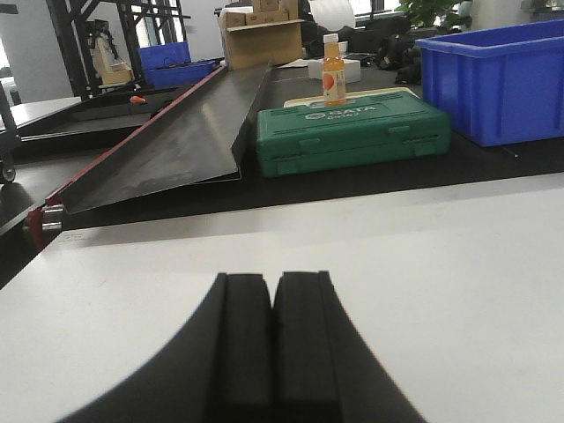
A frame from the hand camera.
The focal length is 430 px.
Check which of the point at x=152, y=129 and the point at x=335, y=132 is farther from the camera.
point at x=152, y=129
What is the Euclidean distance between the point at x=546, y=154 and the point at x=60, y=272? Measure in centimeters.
81.5
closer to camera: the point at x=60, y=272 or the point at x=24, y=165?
point at x=60, y=272
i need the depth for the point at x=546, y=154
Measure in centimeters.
75.4
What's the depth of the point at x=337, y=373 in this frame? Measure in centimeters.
7.9
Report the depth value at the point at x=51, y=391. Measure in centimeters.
42.2
